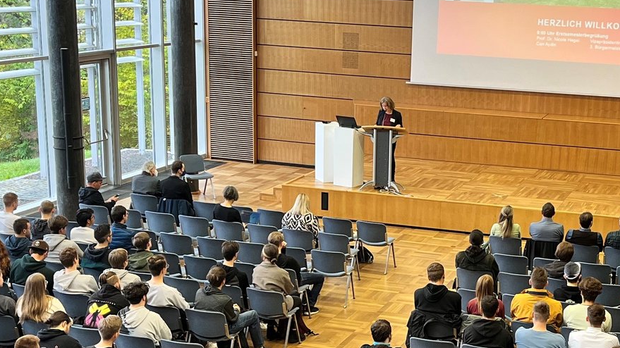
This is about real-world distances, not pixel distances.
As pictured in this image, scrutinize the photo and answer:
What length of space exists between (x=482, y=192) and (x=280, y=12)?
6.04 meters

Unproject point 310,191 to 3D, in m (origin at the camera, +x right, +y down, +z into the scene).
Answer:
(0.01, 0.29, 14.80)

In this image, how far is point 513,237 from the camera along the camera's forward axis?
10.9 meters

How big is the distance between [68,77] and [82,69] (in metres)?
2.39

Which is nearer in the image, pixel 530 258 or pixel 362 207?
pixel 530 258

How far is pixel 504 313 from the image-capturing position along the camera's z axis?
889 centimetres

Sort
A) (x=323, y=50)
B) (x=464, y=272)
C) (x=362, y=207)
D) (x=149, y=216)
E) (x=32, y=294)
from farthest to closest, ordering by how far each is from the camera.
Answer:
1. (x=323, y=50)
2. (x=362, y=207)
3. (x=149, y=216)
4. (x=464, y=272)
5. (x=32, y=294)

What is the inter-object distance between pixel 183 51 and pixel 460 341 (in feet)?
32.3

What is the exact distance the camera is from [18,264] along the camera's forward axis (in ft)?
31.3

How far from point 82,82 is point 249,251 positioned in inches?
251

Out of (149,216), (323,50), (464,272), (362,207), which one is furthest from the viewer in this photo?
(323,50)

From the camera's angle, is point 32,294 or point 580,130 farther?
point 580,130

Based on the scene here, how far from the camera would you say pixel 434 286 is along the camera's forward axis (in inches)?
336

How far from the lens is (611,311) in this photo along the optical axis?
8503 millimetres

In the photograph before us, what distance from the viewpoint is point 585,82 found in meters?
16.1

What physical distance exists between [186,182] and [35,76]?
3310 millimetres

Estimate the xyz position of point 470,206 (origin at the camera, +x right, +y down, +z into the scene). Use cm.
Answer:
(234, 47, 1373)

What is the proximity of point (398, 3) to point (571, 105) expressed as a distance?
3665mm

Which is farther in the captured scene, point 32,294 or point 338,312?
point 338,312

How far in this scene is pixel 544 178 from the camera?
1551 centimetres

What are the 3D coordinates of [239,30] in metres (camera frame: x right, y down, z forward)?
(-1.31, -2.71, 18.59)

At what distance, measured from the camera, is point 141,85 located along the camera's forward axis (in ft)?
57.3

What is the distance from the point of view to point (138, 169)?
57.2ft
